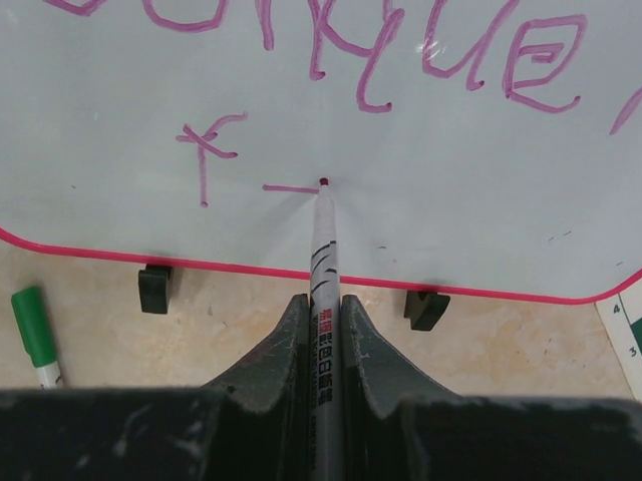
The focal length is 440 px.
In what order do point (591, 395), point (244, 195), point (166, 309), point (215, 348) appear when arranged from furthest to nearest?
point (591, 395) > point (215, 348) > point (166, 309) > point (244, 195)

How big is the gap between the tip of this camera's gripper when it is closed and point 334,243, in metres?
0.022

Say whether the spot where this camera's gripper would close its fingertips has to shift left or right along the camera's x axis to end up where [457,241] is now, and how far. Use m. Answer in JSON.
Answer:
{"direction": "right", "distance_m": 0.064}

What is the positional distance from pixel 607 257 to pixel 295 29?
0.645ft

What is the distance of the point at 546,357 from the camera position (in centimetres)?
29.3

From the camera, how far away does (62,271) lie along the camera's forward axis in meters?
0.241

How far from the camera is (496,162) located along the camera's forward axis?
0.558 ft

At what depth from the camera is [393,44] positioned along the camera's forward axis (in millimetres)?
132

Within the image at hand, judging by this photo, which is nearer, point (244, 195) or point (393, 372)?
point (393, 372)

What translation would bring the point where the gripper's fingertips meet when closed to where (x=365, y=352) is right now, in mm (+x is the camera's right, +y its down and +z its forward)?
(6, 2, -58)

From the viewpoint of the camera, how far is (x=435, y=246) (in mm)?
213

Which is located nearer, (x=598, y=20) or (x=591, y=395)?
(x=598, y=20)

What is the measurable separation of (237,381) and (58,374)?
0.213m

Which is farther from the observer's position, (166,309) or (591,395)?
(591,395)

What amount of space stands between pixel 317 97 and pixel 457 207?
0.274ft

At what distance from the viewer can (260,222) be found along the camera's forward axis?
198mm

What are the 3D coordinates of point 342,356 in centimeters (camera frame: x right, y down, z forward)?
(0.5, 2.7, 9.9)

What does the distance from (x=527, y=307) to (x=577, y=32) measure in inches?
8.03

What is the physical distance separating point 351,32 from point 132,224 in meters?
0.127

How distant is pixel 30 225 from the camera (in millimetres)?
196

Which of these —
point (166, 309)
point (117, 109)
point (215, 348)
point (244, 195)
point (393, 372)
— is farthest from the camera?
point (215, 348)

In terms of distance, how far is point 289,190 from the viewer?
0.182 m

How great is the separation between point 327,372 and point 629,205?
17.3cm

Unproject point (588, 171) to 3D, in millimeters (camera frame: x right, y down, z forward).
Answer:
(111, -28, 173)

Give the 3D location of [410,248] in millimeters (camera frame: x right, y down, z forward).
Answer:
(45, 4, 214)

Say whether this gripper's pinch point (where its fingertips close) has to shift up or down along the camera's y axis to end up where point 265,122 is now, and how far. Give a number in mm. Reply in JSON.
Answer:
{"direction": "up", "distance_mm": 63}

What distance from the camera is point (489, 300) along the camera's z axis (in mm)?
283
